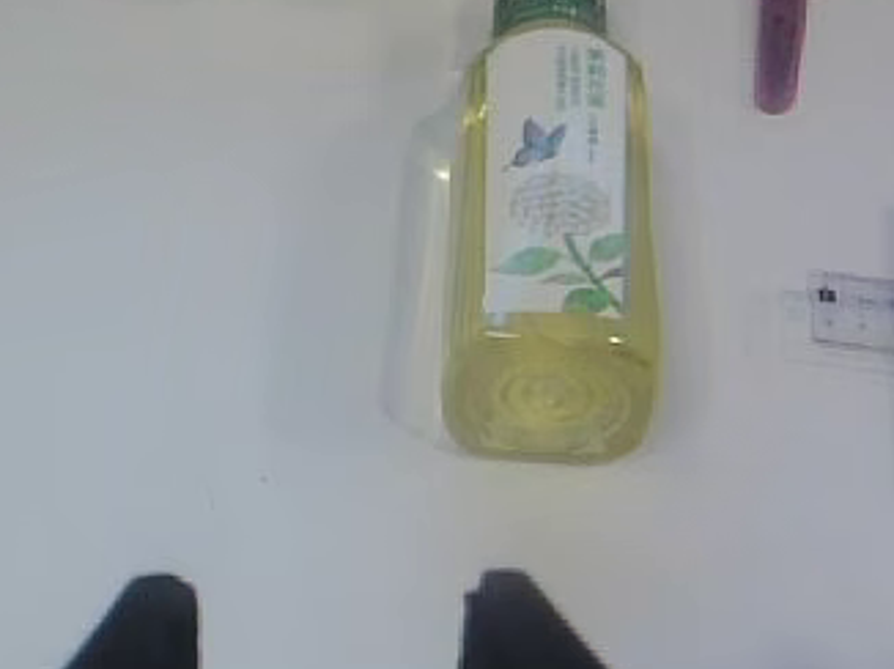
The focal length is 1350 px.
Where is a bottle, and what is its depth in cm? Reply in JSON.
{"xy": [555, 313], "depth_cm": 36.4}
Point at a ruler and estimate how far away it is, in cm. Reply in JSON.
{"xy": [859, 313], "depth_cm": 43.5}
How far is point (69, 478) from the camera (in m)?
0.406
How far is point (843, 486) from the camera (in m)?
0.398
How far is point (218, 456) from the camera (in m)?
0.409
